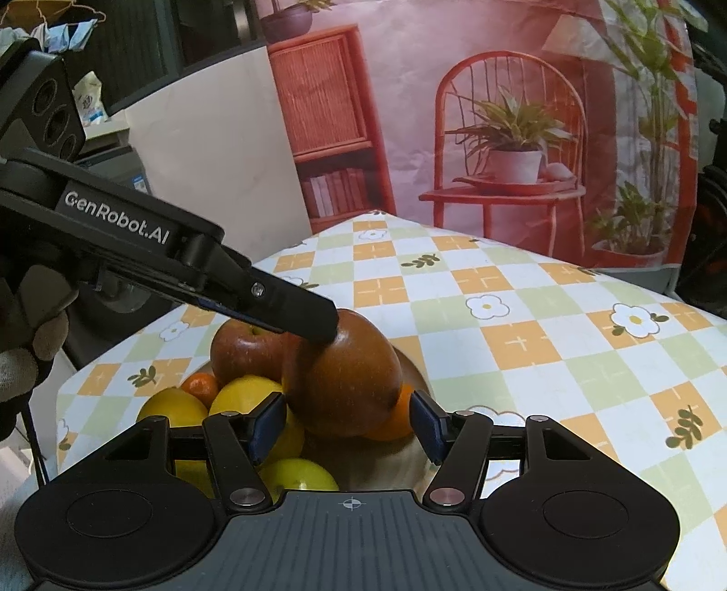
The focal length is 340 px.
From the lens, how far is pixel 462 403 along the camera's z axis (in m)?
0.22

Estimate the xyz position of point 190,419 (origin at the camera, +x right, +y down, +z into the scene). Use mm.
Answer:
(-94, 60, 180)

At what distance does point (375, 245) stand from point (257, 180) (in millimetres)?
771

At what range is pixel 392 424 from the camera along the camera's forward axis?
0.18m

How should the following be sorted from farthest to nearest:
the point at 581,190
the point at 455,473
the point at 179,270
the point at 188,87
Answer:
the point at 188,87
the point at 581,190
the point at 179,270
the point at 455,473

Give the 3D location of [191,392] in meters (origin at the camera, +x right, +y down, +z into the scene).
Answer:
(-0.114, 0.054, 0.224)

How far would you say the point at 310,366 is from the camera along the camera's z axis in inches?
4.99

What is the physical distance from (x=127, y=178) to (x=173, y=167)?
17.7 cm

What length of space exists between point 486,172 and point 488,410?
68.4cm

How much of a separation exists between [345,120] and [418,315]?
1.843 feet

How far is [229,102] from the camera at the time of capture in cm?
89.8

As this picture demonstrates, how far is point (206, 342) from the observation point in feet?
1.11

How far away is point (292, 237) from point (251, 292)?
108.1 centimetres

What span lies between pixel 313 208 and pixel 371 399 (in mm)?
727

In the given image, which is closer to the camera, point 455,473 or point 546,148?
point 455,473

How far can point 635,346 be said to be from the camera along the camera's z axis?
0.21m

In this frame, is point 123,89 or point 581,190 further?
point 123,89

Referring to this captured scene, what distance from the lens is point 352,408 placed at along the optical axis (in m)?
0.13

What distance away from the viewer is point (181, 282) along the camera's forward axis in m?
0.09

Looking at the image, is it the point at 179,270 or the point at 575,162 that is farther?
the point at 575,162

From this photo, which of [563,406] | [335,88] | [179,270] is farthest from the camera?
[335,88]

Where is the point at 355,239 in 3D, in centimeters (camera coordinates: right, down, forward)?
(1.1, -11.6, 49.5)

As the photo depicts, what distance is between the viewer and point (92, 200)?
0.226 feet
